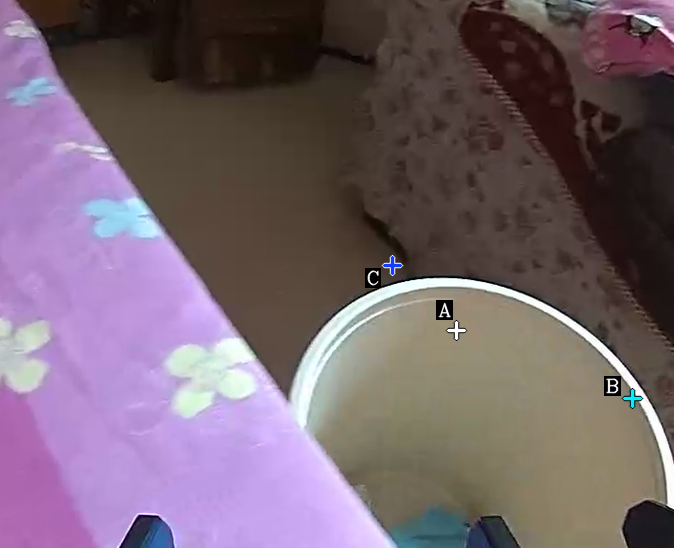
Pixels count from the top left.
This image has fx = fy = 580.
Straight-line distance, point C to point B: 0.616 metres.
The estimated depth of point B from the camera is 0.370 metres.
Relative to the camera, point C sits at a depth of 0.967 metres.
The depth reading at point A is 0.424 metres.
